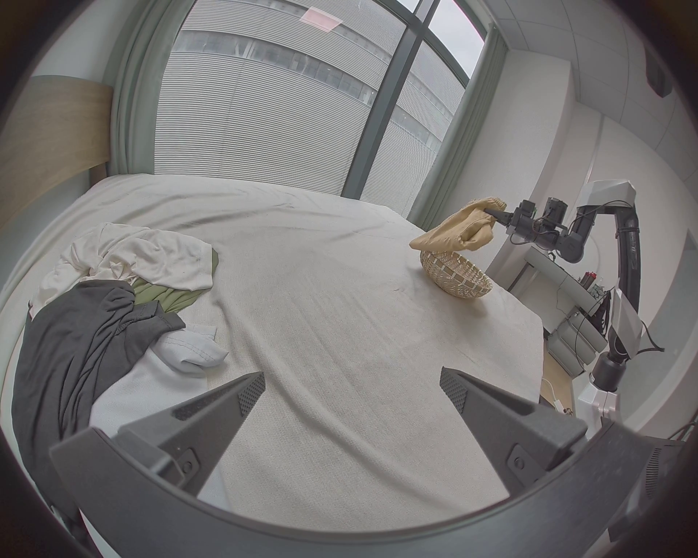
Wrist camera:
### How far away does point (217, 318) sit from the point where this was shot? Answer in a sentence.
That's 23.2 centimeters.

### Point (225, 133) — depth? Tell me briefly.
Estimated at 76.7 centimeters.

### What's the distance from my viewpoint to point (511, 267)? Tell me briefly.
Estimated at 179.5 centimeters.

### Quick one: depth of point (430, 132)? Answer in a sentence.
Its depth is about 132.3 centimeters.

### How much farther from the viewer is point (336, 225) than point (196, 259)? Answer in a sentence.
That's about 40.4 centimeters.

